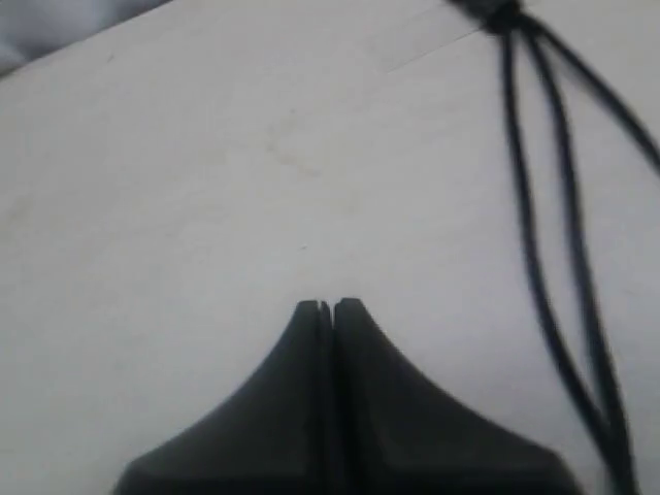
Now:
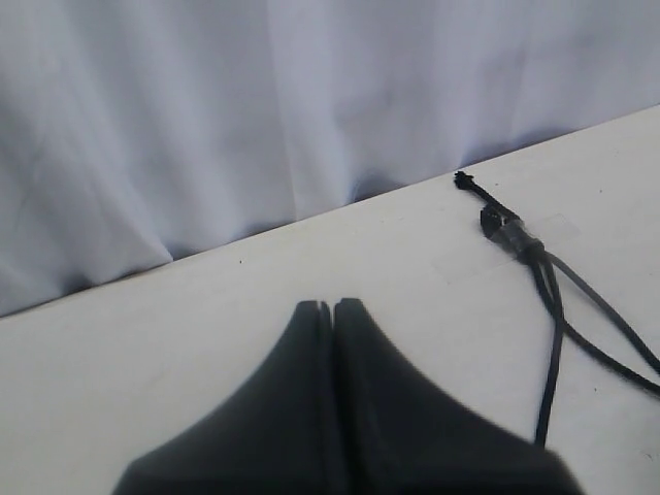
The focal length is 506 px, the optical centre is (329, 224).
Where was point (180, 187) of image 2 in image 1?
out of view
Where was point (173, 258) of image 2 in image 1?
[25, 57]
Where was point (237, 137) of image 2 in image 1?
out of view
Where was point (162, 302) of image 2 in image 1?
[17, 119]
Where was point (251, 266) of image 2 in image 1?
[125, 63]
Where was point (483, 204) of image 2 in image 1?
out of view
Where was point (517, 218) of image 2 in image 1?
out of view
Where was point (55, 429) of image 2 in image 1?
out of view
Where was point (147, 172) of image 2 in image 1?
out of view
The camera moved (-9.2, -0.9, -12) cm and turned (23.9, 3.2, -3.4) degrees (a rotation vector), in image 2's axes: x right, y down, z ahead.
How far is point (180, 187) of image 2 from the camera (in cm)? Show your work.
Match in image 1: out of view, so can't triangulate
Depth by eye: about 47.1 cm
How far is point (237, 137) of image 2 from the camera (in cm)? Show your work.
Match in image 1: out of view, so can't triangulate
Depth by eye: about 45.6 cm
